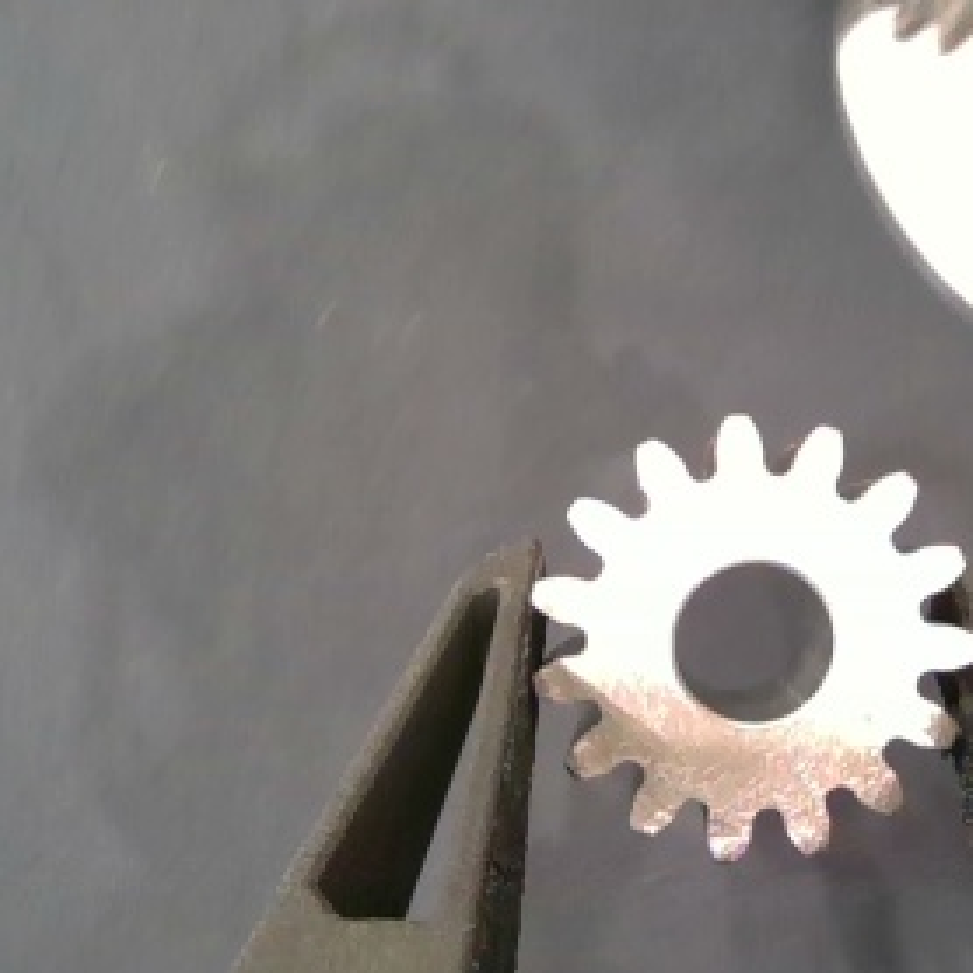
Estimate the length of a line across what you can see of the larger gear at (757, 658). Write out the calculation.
True span ≈ 3.7 cm
Endpoints: (736, 417), (770, 805)
Span in pixels = √((770 − 736)² + (805 − 417)²) = 389 px
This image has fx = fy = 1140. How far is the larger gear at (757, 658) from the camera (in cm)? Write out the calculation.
Depth = focal length × true span ÷ span in pixels = 1140 × 3.7 ÷ 389 = 10.8 cm
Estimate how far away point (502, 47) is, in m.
0.209
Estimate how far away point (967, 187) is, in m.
0.200
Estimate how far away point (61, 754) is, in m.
0.211
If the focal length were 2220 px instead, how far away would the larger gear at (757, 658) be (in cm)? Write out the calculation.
Depth = focal length × true span ÷ span in pixels = 2220 × 3.7 ÷ 389 = 21.1 cm
